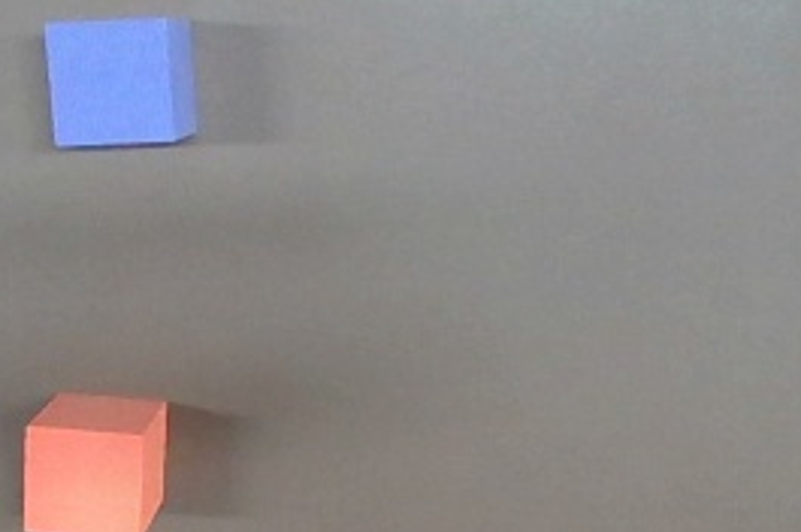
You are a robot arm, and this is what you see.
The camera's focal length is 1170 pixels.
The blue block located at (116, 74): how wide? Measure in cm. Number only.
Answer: 6.9
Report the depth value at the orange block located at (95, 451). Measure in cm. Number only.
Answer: 60.4
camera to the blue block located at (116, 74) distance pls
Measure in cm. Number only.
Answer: 56.4
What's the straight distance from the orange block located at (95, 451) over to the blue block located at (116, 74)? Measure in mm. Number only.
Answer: 194
